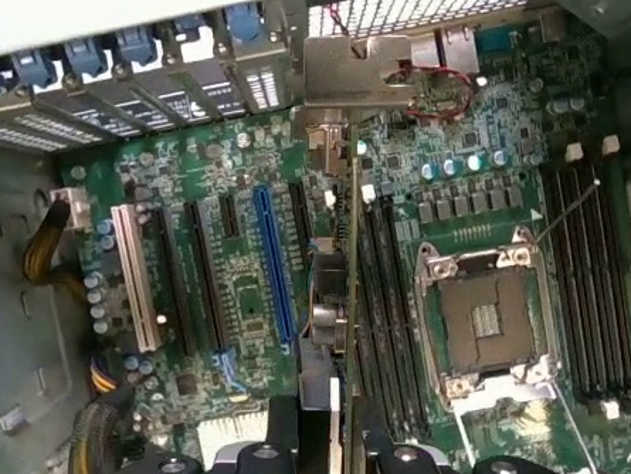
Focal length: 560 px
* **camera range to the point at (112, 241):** 12.6in
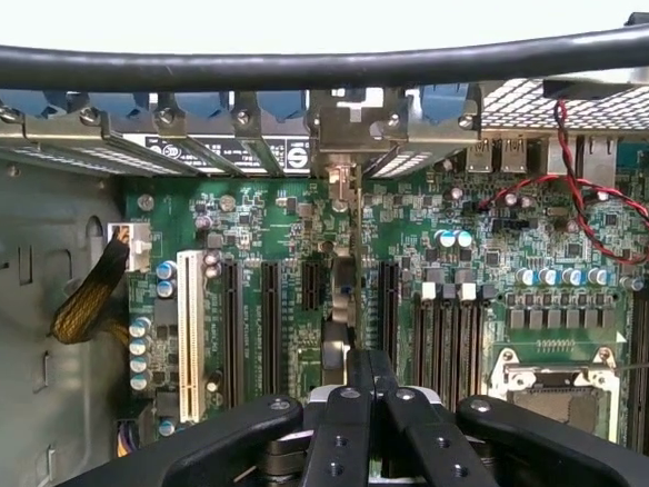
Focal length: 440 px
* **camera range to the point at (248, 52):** 3.0in
